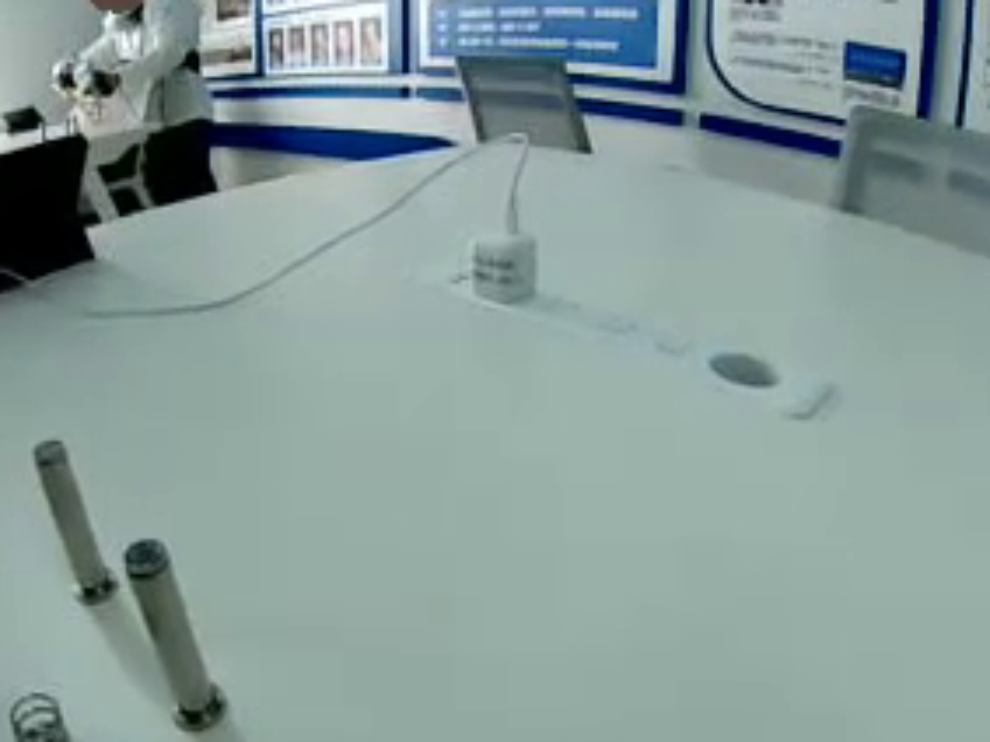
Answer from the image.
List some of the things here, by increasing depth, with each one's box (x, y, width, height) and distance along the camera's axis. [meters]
white power strip: [437, 270, 399, 150], 0.389 m
white power adapter: [469, 133, 70, 171], 0.449 m
grey mesh chair: [455, 56, 136, 98], 1.855 m

